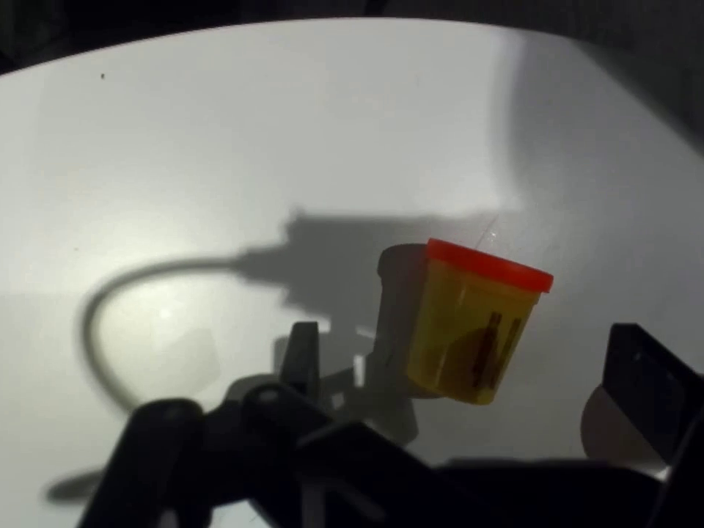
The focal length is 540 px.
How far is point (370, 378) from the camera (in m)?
0.24
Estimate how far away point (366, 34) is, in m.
0.24
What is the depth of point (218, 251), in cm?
22.6
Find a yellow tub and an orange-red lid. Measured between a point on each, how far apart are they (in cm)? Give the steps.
Yellow tub: at (482, 290), depth: about 20.1 cm
Orange-red lid: at (473, 261), depth: about 20.3 cm
Difference across the image: about 1.1 cm
Depth difference = 20.3 - 20.1 = 0.2 cm
Straight-line distance = sqrt(difference across the image^2 + depth difference^2) = sqrt(1.1^2 + 0.2^2) = 1.1 cm
